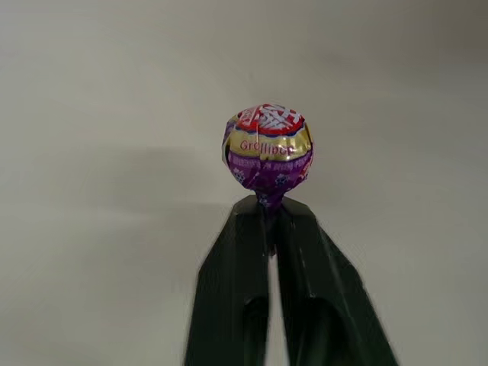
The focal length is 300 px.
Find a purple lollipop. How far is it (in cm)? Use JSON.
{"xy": [267, 149], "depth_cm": 8.1}
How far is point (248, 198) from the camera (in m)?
0.088
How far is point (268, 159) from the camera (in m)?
0.080
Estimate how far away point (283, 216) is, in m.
0.081
